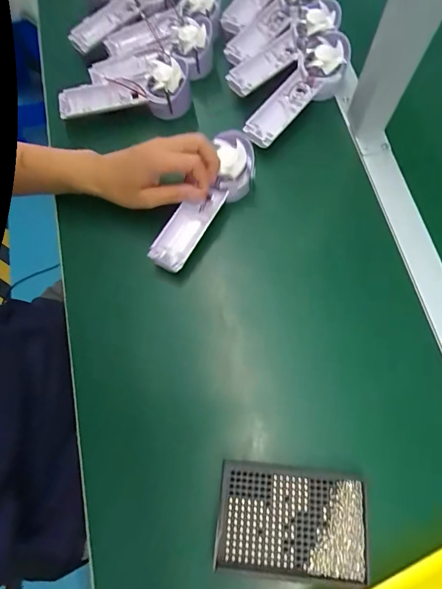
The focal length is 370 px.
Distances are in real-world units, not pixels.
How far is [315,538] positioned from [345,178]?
401 millimetres

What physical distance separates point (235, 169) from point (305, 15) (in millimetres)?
233

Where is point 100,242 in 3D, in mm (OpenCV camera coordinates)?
(-228, -98, 691)

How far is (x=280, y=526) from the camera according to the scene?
0.340 meters

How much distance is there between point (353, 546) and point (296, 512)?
5.5 centimetres

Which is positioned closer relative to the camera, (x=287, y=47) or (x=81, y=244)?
(x=287, y=47)

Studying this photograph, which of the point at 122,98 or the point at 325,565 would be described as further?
the point at 122,98

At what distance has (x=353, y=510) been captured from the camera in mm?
338

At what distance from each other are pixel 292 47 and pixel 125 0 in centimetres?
24.5

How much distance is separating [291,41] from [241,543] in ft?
1.901

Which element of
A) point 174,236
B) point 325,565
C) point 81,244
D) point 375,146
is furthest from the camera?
point 81,244

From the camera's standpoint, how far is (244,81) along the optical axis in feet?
1.518

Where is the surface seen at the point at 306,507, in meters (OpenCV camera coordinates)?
(0.080, 0.200, 0.343)

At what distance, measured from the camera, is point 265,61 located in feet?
1.573

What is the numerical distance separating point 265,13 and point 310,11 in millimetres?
72

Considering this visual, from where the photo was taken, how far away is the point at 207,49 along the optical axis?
1.574 feet

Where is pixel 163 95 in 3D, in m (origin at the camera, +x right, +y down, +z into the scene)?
(-0.072, -0.248, 0.456)

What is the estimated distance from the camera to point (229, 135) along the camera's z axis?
42.7 cm

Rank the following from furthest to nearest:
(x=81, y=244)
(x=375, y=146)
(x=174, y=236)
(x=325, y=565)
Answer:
(x=81, y=244)
(x=375, y=146)
(x=174, y=236)
(x=325, y=565)

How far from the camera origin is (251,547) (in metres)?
0.336

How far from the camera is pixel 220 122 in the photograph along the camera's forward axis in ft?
1.658

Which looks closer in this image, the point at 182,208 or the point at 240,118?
the point at 182,208

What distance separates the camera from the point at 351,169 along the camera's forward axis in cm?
46.1
